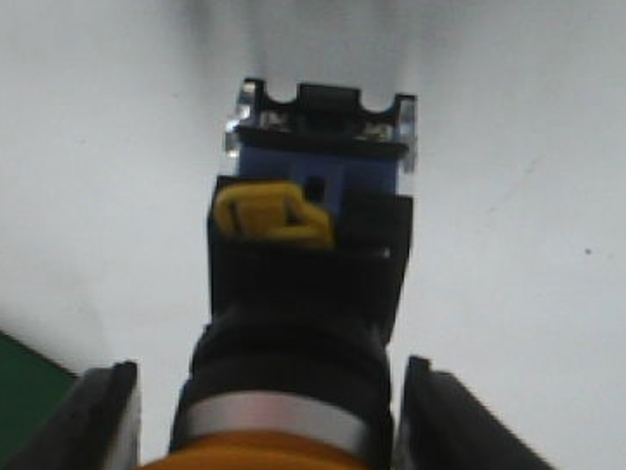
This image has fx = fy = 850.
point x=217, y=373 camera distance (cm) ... 11
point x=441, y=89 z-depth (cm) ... 17
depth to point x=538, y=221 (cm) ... 18
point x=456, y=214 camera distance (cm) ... 19
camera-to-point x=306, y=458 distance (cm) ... 10
